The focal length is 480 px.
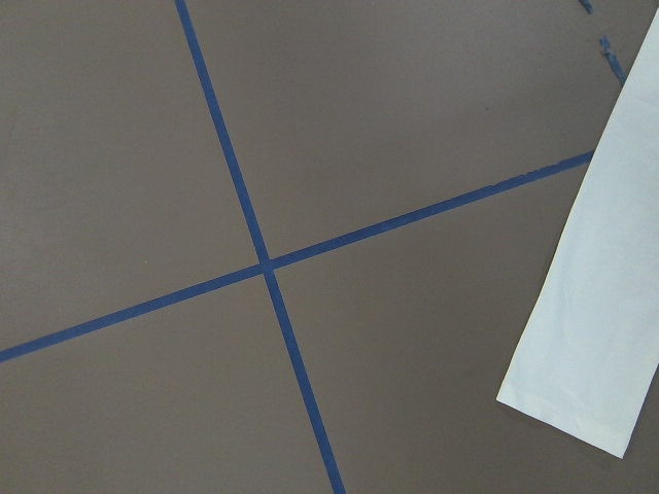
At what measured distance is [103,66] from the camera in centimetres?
48.4

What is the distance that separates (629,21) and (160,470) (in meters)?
0.641

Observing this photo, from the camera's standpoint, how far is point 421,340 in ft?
1.455

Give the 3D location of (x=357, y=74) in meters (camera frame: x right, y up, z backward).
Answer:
(0.028, 0.178, -0.485)

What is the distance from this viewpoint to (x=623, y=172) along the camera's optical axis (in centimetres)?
47.0

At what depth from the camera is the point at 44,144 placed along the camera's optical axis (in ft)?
1.544

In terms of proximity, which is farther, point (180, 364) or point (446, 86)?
point (446, 86)

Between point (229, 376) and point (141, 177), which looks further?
point (141, 177)

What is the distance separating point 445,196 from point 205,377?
28.3 centimetres

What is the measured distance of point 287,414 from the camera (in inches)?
17.01

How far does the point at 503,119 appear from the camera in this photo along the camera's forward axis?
47.9cm

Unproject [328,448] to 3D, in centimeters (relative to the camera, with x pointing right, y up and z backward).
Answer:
(-0.1, -17.7, -42.8)

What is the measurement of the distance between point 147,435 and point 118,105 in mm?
318

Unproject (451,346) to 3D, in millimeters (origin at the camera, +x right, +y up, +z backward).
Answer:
(112, -89, -443)

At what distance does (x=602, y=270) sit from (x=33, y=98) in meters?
0.583

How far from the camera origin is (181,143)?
18.58 inches

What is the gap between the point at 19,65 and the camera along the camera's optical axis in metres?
0.484

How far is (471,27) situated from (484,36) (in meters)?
0.017

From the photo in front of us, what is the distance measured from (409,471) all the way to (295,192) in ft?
0.906

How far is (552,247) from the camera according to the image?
45.8 cm

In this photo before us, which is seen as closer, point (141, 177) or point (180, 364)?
point (180, 364)
